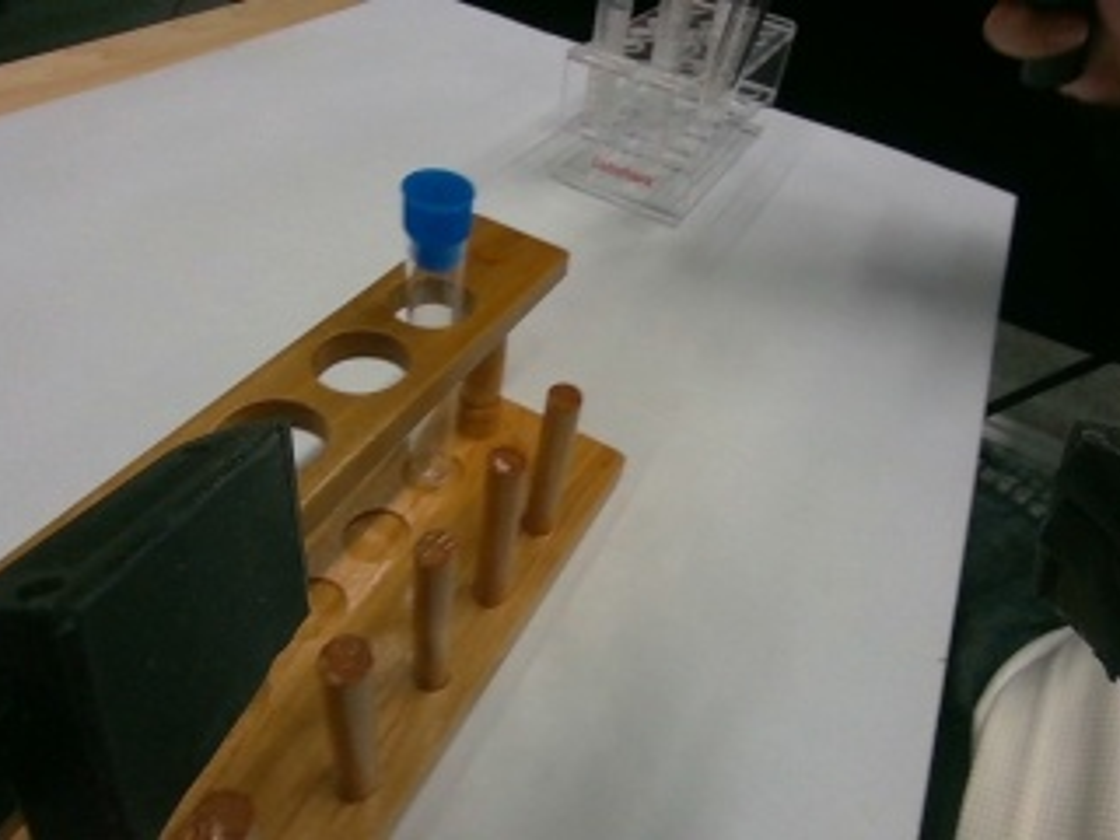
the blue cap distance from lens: 6.7 inches.
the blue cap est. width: 0.6 inches.
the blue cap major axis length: 0.9 inches.
